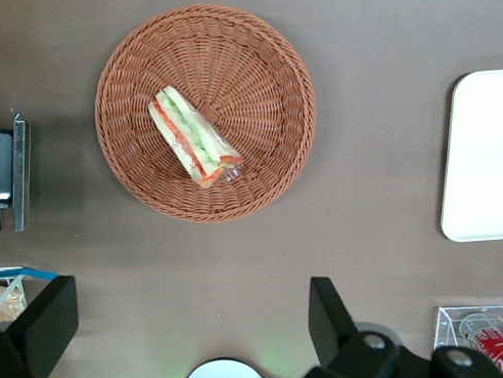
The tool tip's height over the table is 43.4 centimetres.
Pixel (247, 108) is 1.8 centimetres above the table.
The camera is 57.5 centimetres above the table.
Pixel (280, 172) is 4.3 centimetres above the table.
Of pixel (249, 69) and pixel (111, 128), pixel (111, 128) is higher.
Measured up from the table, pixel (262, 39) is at 4.7 centimetres.
